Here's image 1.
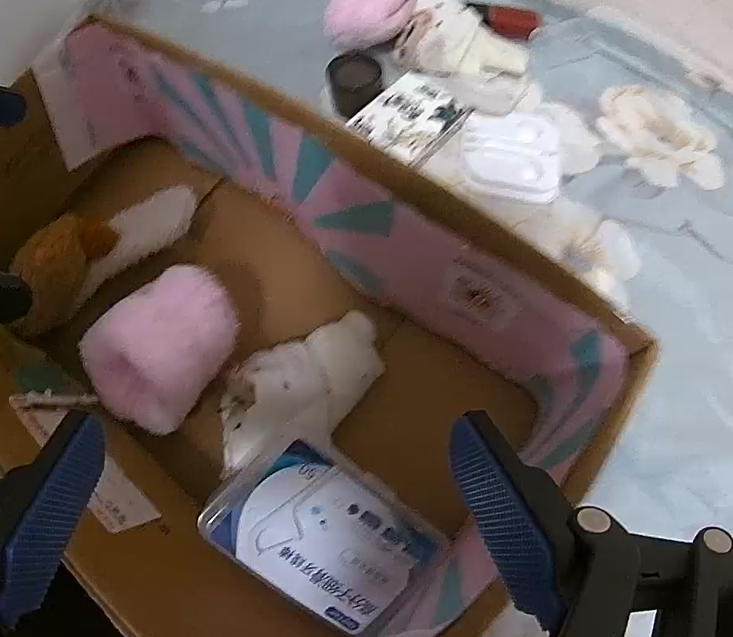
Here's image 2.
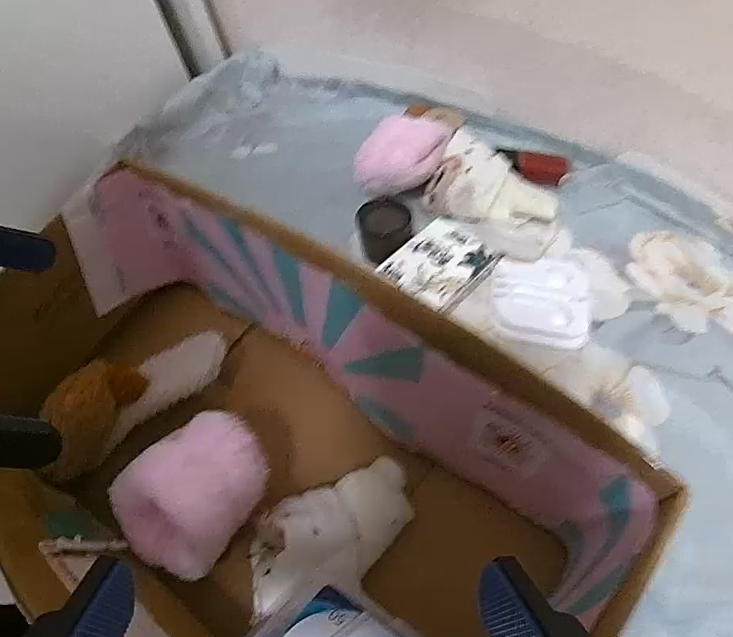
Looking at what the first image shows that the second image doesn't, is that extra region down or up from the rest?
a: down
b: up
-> a
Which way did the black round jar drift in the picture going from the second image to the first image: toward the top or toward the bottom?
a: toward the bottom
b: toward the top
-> b
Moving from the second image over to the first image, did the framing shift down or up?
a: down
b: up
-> a
